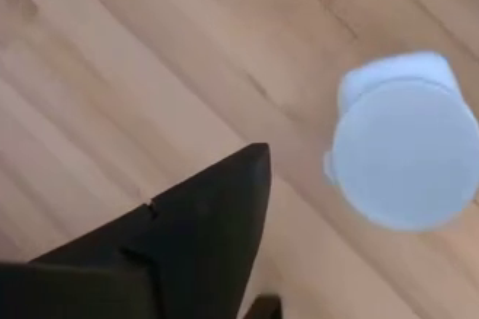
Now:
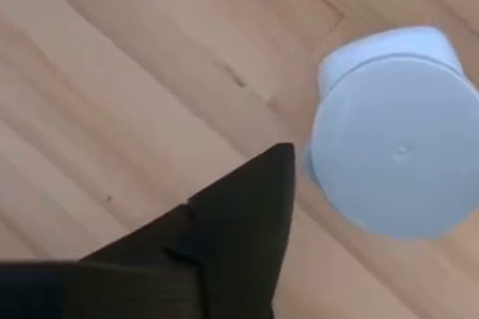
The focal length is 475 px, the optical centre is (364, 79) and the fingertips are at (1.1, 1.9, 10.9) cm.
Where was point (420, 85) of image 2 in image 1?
[424, 105]
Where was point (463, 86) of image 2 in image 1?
[459, 108]
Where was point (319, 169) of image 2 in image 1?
[340, 173]
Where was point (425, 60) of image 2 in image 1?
[431, 84]
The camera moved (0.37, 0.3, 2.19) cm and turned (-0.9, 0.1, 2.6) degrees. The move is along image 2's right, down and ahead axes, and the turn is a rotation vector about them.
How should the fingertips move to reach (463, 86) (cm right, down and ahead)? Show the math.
Match in image 1: (459, 108)
Lens distortion: small, but the point shifts too little to triangulate reliably
Depth ≈ 9.6 cm
Right of the camera = (x - centre x) × depth / focal length = (463 - 364) × 9.6 / 475 = 2.0 cm
Down from the camera = (y - centre y) × depth / focal length = (86 - 79) × 9.6 / 475 = 0.1 cm
Offset = (right, down, depth) - fingertips = (2.0, 0.1, 9.6) - (1.1, 1.9, 10.9) = (0.9, -1.8, -1.3) cm
Between the fingers? no
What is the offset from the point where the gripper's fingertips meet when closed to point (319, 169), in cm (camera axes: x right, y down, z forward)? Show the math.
Match in image 1: (340, 173)
Lens distortion: small
Without the rotation = (340, 173) rotated by (0.9, -0.1, -2.6) degrees = (343, 166)
Disparity in x = 343 - 319 = 24 px
Pixels from centre = 343 - 364 = -21 px
Depth = (focal length × move right - pixels from centre × move ahead) / disparity = (475 × 0.37 - (-21) × 2.19) / 24 = (175.75 - (-45.99)) / 24 = 221.74 / 24 = 9.2 cm
Right of the camera = (x - centre x) × depth / focal length = (319 - 364) × 9.2 / 475 = -0.9 cm
Down from the camera = (y - centre y) × depth / focal length = (169 - 79) × 9.2 / 475 = 1.7 cm
Offset = (right, down, depth) - fingertips = (-0.9, 1.7, 9.2) - (1.1, 1.9, 10.9) = (-2.0, -0.2, -1.7) cm
Between the fingers? yes
